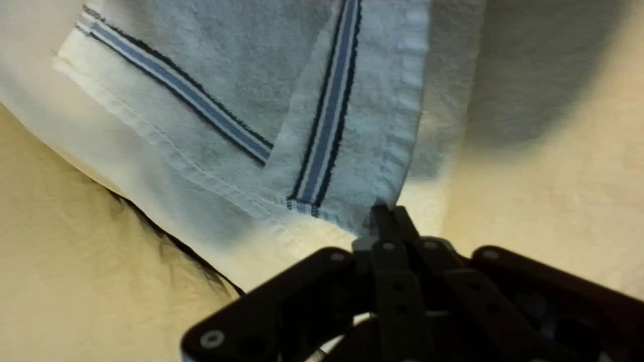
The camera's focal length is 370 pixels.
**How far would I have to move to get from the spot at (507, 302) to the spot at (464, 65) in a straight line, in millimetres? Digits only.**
161

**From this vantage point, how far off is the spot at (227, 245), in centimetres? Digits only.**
29.2

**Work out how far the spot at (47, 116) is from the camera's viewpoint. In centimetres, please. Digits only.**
23.6

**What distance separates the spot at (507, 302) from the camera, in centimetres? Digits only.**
9.1

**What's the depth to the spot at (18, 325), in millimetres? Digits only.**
272

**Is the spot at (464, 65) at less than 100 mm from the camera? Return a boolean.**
False

